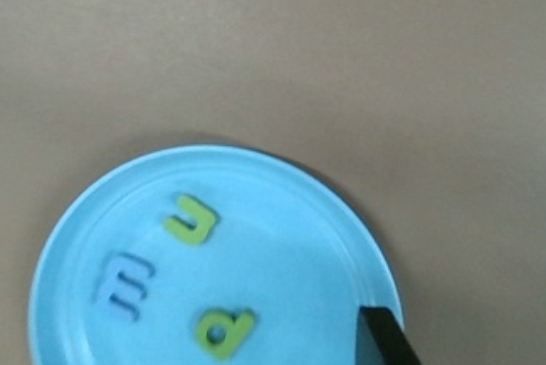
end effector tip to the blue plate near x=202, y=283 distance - 20 cm.
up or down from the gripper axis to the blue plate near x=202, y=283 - Down.
